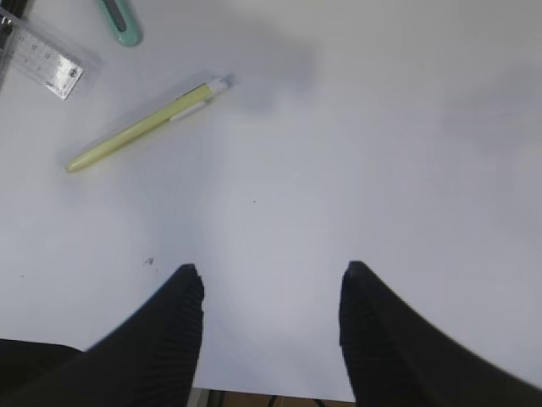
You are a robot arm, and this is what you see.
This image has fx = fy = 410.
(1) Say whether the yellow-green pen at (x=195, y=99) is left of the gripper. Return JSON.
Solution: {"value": true}
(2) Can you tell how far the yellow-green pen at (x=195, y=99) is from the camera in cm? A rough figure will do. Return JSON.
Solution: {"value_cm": 29}
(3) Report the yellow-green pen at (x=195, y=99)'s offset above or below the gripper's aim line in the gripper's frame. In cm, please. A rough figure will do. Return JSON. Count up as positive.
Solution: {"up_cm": 1}
